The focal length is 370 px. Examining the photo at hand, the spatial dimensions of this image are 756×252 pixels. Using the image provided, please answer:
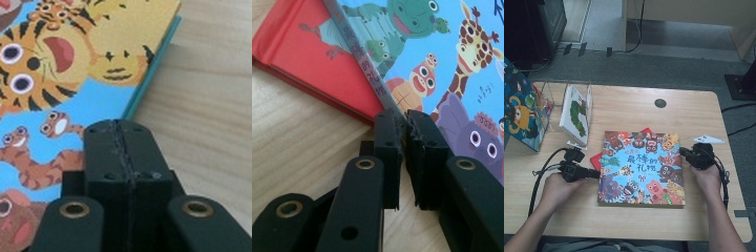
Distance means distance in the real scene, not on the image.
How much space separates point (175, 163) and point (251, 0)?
86 millimetres

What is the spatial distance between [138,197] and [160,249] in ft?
0.041

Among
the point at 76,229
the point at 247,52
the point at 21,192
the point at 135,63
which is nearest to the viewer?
the point at 76,229

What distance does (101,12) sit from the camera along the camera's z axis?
0.143 metres

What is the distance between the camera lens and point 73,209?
0.071 m

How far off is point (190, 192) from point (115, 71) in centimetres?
4.7

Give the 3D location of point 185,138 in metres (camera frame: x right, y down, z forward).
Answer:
(0.021, 0.005, 0.134)

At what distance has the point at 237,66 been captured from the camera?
150 mm

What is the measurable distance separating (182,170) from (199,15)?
0.074 meters

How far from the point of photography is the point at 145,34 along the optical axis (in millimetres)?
138

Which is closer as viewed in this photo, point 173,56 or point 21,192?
point 21,192

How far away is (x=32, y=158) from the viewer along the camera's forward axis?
9.8 cm

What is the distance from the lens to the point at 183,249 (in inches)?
2.54

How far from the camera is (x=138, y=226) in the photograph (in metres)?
0.076

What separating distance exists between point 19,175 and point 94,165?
1.07 inches

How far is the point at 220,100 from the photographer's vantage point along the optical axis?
14.2cm

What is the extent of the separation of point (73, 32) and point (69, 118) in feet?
0.152

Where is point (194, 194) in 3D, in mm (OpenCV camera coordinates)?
(22, 23, 124)

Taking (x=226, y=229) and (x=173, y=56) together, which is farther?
(x=173, y=56)

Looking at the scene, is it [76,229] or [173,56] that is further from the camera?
[173,56]

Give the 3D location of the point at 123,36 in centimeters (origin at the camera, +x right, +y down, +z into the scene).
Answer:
(-0.1, -3.3, 13.4)

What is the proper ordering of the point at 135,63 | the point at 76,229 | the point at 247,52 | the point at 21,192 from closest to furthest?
the point at 76,229, the point at 21,192, the point at 135,63, the point at 247,52

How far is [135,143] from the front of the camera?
0.291 ft
